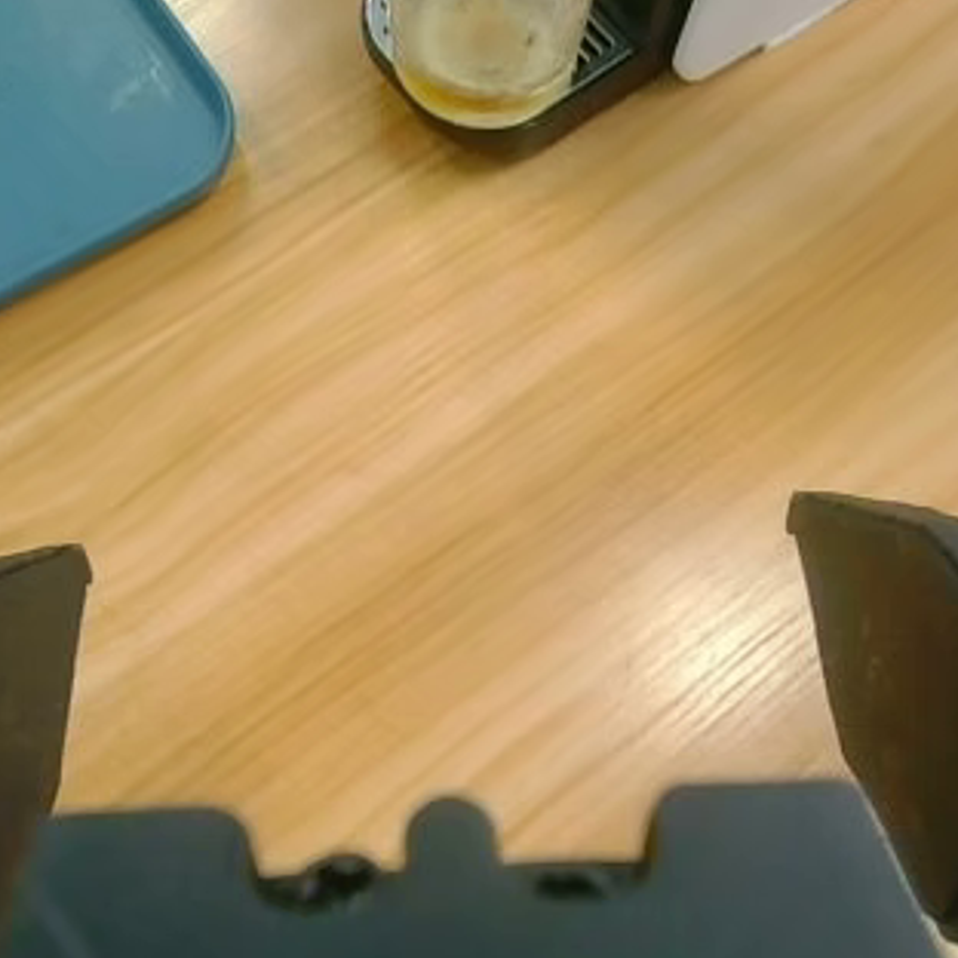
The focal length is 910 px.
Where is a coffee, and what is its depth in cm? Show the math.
Pixel: (489, 50)
Edges: (397, 46), (572, 46)
Span in the image = 572 - 397 = 175 px
Real span: about 5.7 cm
Distance = focal length * real span / span in the image = 910 * 5.7 / 175 = 29.6 cm
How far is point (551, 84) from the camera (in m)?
0.31
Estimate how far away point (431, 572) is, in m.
0.31
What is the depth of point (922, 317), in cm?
33.6
